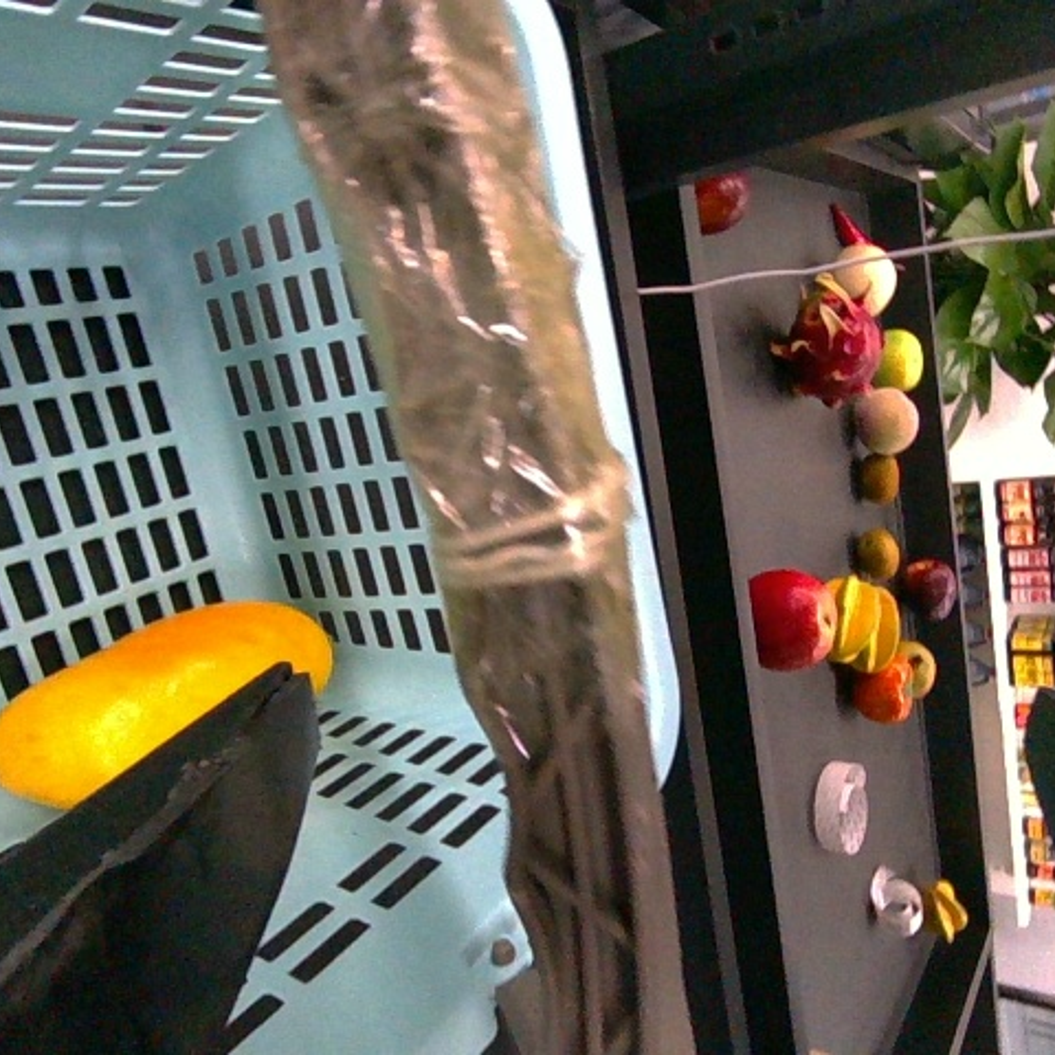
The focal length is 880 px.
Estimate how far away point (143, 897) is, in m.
0.069
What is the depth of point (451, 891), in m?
0.248
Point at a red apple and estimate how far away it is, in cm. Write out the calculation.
Position in the image: (792, 605)
Endpoints: (793, 570), (793, 669)
Size in the image = 669 − 570 = 99 px
Actual size ≈ 9.3 cm
Distance = focal length × actual size / size in the image = 880 × 9.3 / 99 = 82.7 cm
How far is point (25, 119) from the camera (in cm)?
25.4
